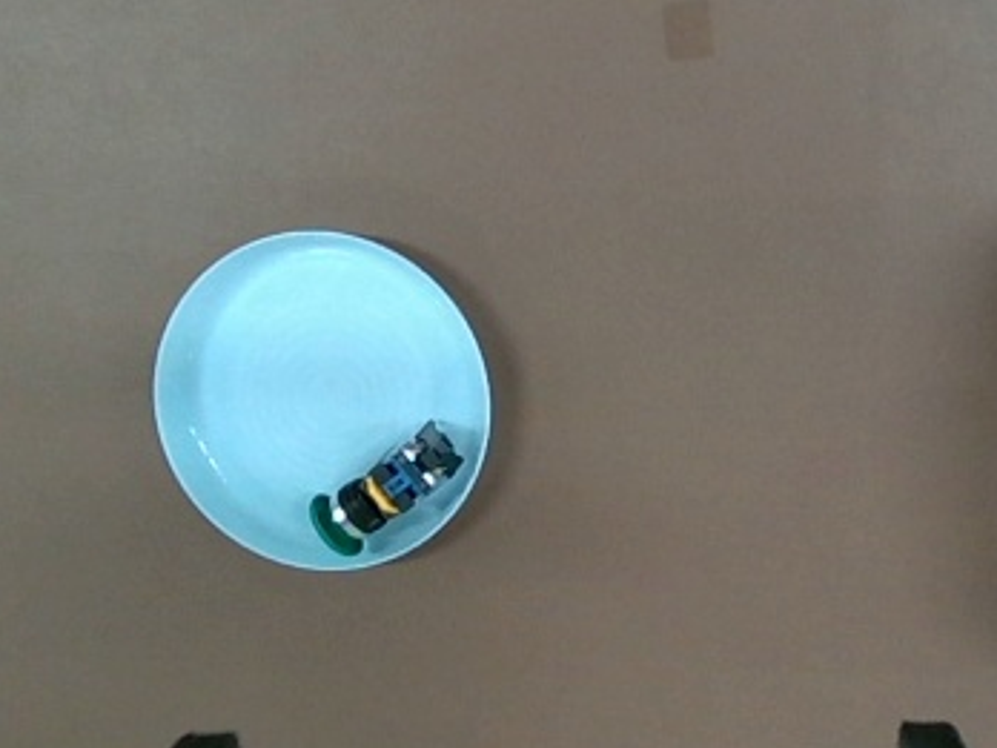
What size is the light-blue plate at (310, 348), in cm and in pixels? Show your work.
Physical size ≈ 18.0 cm
Edges: (323, 233), (323, 568)
Apparent size = 568 - 233 = 335 px
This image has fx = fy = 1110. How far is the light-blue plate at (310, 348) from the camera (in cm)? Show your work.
Depth = focal length * physical size / apparent size = 1110 * 18.0 / 335 = 59.6 cm
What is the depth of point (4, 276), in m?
0.616
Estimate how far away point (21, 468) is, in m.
0.630
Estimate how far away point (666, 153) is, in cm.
57.8
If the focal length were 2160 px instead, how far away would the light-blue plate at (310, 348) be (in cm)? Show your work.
Depth = focal length * physical size / apparent size = 2160 * 18.0 / 335 = 116.1 cm
